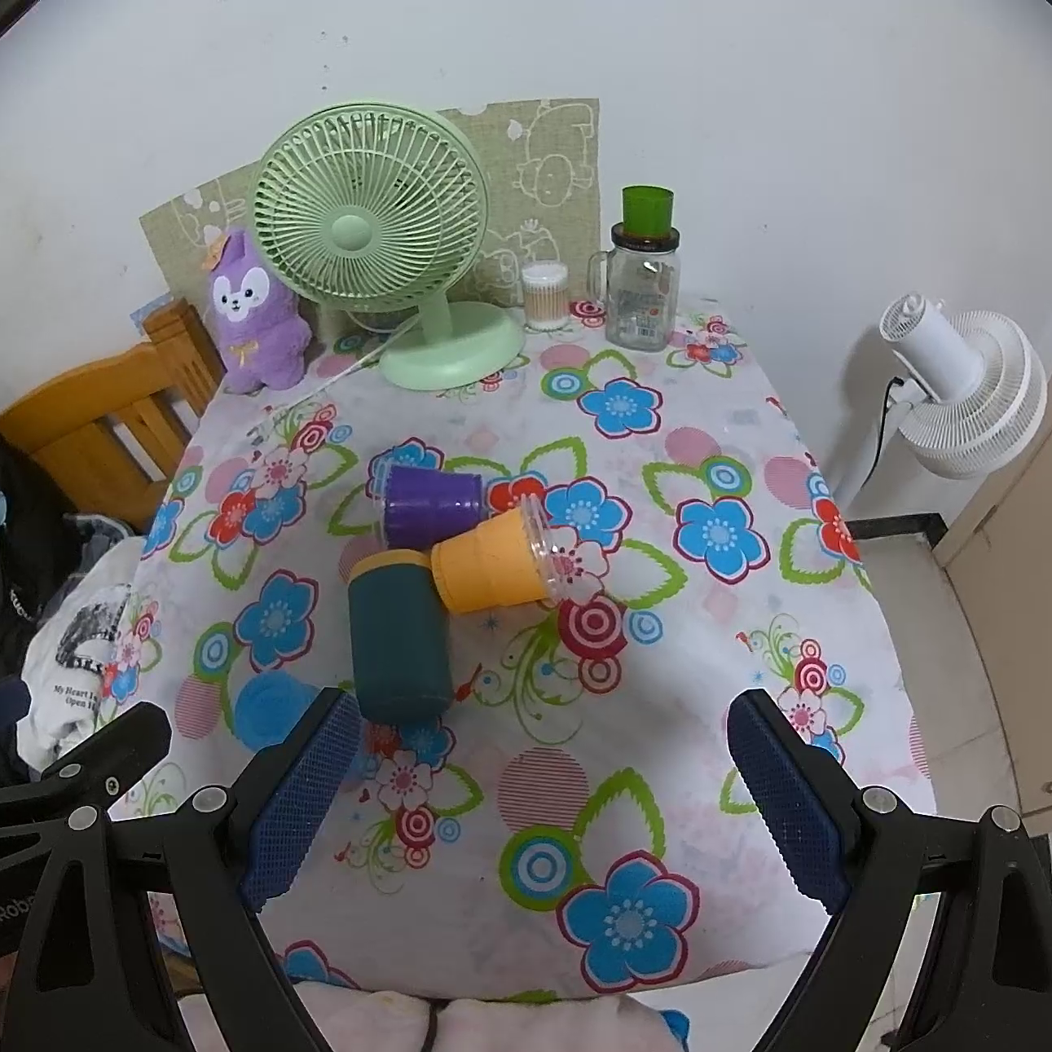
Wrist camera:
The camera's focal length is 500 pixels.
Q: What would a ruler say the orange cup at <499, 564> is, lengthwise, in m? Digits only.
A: 0.082
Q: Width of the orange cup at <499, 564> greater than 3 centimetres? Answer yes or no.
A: yes
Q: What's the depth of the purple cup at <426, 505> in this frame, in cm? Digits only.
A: 36.0
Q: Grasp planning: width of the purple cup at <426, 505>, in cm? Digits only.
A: 7.7
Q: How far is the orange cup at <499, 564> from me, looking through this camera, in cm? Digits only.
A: 32.5
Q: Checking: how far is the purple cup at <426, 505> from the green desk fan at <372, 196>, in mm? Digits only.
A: 255
